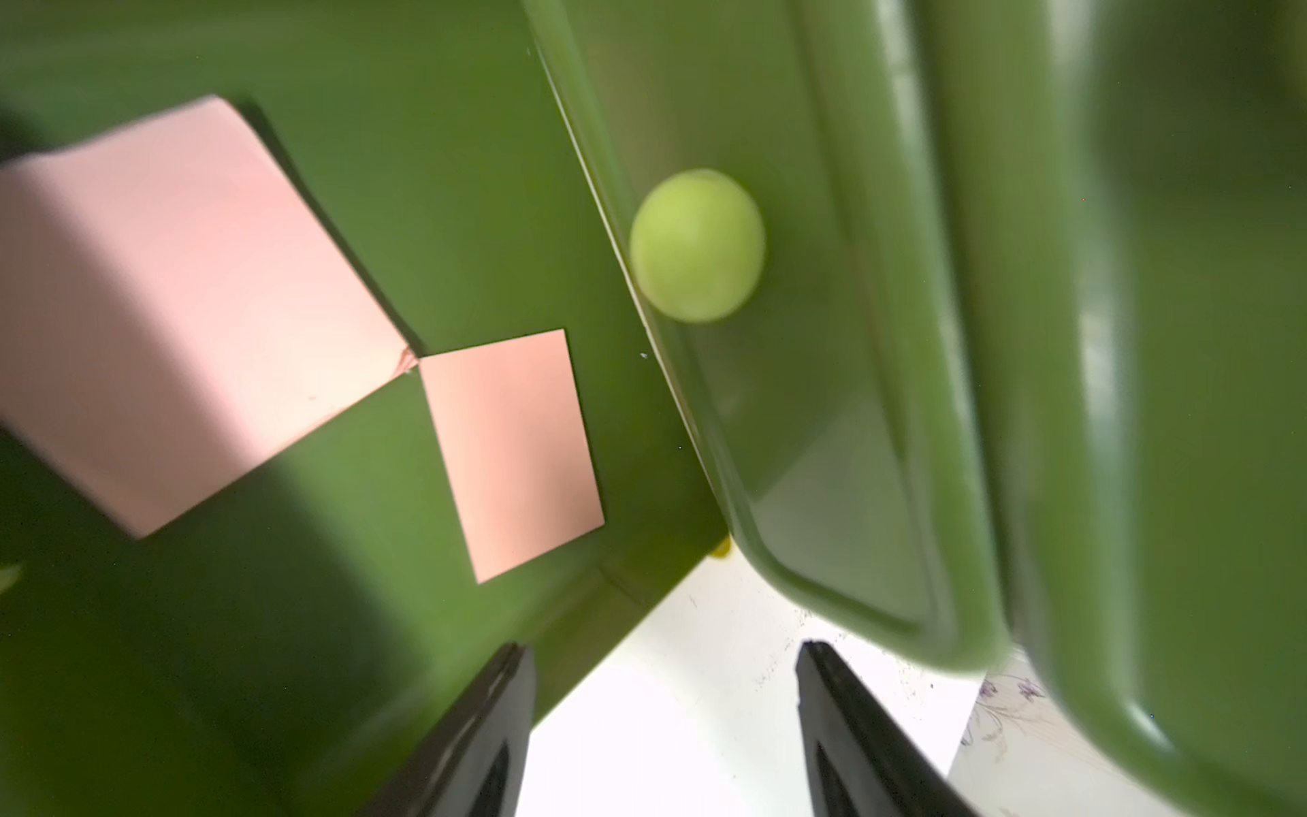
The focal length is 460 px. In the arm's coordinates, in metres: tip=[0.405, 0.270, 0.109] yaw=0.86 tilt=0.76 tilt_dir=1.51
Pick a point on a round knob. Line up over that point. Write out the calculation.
Round knob: at (696, 231)
Where the gripper would land: (505, 542)
Error right in the picture ~ -0.006 m (as if seen from straight overhead; perspective puts the point's pixel right of the landing spot)
Error up in the picture ~ 0.078 m
Picture right, in the arm's axes = (cos(yaw), sin(yaw)) = (cos(0.86), sin(0.86)) = (0.652, 0.758)
Picture up, in the arm's axes = (-sin(yaw), cos(yaw)) = (-0.758, 0.652)
Move = error right * picture right + error up * picture up = -0.006 * (0.652, 0.758) + 0.078 * (-0.758, 0.652) = (-0.063, 0.046) m
Target = tip + move = (0.405, 0.270) + (-0.063, 0.046) = (0.342, 0.316) m
Length of the move = sqrt((-0.063)**2 + 0.046**2) = 0.078 m
Lined up before the move (within 0.02 m)? 0.078 >= 0.02, so no
